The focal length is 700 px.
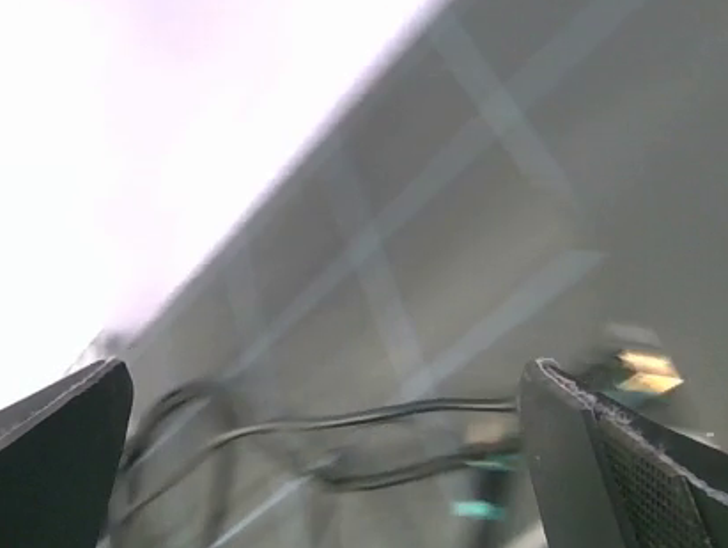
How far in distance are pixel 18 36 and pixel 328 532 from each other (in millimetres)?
369

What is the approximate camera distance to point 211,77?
1.622 ft

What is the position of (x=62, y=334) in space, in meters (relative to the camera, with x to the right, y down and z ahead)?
(-0.290, 0.058, 0.653)

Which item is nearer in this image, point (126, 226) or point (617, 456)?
point (617, 456)

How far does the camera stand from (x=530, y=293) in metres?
0.321

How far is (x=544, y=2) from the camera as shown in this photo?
1.253 ft

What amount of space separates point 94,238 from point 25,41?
0.180 meters

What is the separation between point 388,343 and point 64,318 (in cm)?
39.4

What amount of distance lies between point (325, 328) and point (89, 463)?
0.983 feet

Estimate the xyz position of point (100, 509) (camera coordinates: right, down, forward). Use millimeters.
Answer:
(-50, 45, 128)

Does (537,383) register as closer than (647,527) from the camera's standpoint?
No

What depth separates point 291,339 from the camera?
440 mm

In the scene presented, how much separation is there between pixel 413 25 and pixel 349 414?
25.9 cm

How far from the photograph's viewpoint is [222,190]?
0.568 metres

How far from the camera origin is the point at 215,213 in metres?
0.581

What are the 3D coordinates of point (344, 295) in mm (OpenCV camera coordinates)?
(-12, 13, 418)

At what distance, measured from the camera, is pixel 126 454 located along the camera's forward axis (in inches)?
21.57

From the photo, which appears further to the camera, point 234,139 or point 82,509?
point 234,139

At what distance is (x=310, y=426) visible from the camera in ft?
1.308

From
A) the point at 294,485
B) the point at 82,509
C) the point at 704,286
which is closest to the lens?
the point at 82,509

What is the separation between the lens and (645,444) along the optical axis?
0.097 m

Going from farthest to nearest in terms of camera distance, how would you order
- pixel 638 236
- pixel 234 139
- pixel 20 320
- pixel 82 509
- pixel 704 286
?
pixel 20 320, pixel 234 139, pixel 638 236, pixel 704 286, pixel 82 509

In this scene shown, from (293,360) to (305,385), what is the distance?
0.023 m
